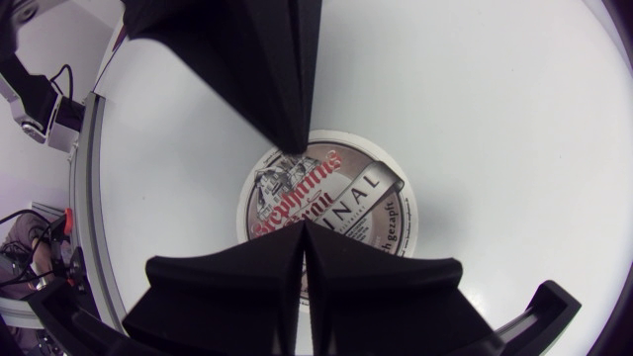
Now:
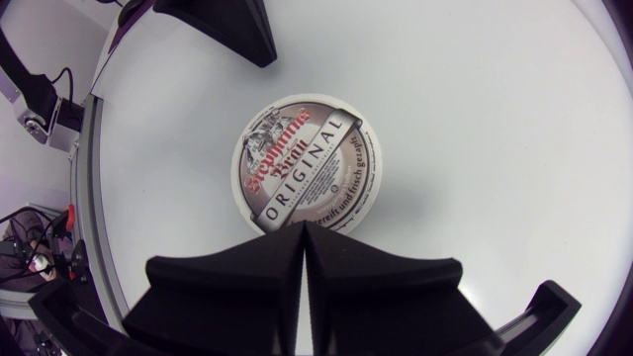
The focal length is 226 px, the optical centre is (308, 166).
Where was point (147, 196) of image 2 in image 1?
[148, 202]
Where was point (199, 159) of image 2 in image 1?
[202, 165]
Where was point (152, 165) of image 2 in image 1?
[153, 169]
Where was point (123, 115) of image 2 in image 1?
[124, 114]
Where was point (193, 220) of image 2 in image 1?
[196, 230]
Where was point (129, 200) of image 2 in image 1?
[129, 204]
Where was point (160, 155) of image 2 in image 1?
[161, 159]
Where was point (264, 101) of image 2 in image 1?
hidden
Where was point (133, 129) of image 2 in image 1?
[134, 129]
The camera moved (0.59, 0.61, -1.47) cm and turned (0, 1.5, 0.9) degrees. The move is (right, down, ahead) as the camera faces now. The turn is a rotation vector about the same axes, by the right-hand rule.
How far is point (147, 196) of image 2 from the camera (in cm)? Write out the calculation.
Same point in image 1: (148, 202)
Lens distortion: too large to triangulate
Estimated depth ≈ 18.1 cm
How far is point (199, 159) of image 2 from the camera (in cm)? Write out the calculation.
Same point in image 1: (202, 165)
Lens distortion: too large to triangulate
Estimated depth ≈ 16.8 cm
